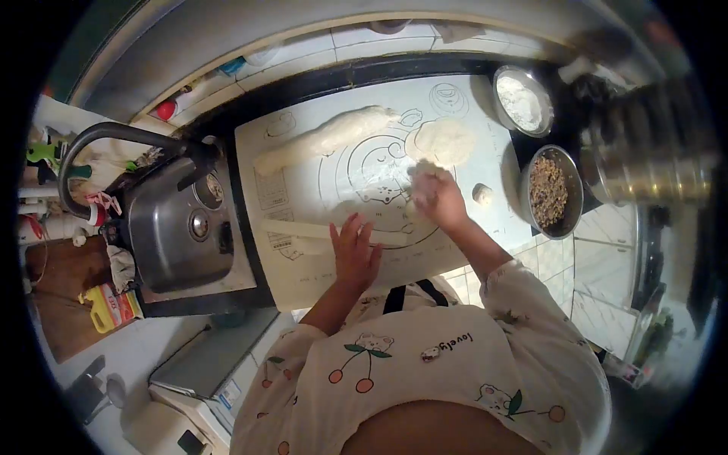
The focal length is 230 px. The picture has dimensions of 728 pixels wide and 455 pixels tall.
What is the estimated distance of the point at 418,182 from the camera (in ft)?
1.48

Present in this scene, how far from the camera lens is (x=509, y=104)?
43.9 cm

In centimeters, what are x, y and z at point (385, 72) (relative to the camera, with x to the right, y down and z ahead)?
(2.7, -32.7, 43.6)

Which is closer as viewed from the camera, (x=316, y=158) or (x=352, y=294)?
(x=352, y=294)

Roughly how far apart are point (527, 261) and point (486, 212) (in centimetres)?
116.2

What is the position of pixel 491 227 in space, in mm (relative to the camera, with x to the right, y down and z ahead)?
(278, 14, 498)

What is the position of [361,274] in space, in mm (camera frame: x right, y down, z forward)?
(-20, 91, 393)

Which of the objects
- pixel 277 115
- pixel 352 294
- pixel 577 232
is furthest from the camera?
pixel 577 232

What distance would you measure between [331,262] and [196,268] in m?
0.47

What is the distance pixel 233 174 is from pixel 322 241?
259mm

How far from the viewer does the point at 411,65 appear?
1.385 feet

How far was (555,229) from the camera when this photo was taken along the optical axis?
45.4 centimetres

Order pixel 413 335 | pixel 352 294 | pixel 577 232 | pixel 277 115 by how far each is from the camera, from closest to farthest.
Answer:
pixel 413 335, pixel 352 294, pixel 277 115, pixel 577 232

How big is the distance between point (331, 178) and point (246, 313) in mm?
946

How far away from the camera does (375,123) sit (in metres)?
0.43

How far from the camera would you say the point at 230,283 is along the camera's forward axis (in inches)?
17.99

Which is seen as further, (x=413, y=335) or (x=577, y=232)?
(x=577, y=232)

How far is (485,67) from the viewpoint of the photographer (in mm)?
443

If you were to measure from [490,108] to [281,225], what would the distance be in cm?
56.0

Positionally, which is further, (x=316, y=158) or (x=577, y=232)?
(x=577, y=232)

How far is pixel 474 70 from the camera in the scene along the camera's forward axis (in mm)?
454

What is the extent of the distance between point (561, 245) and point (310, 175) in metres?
1.77

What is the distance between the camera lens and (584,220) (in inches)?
45.85
